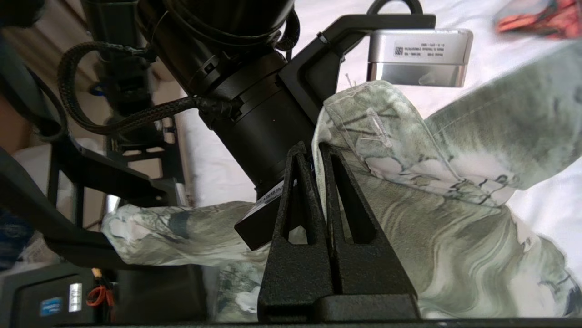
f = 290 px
farther from camera: the surface at x=106, y=283 or the surface at x=539, y=19?
Answer:
The surface at x=539, y=19, it's more distant.
Work out which of the surface at x=80, y=310 and the surface at x=232, y=190 is closer to the camera.
Answer:
the surface at x=80, y=310
Say whether the orange-and-black garment near x=532, y=20 is located less than 40 cm from the camera that shot this.
Answer:
no
What distance separates the surface at x=190, y=160 from the camera? Give it in centimeters. A rough figure will do.
Answer:
About 59 cm.
Judge whether the surface at x=508, y=43 lies more than 40 cm away from the camera.
Answer:
yes
What is the depth value of the surface at x=191, y=165? Give it in centimeters. A rough figure will do.
Answer:
The camera is 59 cm from the surface at x=191, y=165.
In the actual world, the surface at x=232, y=190 is how far from the orange-and-black garment near x=532, y=20? Give it in centimeters. A rough figure will do.
Answer:
68 cm
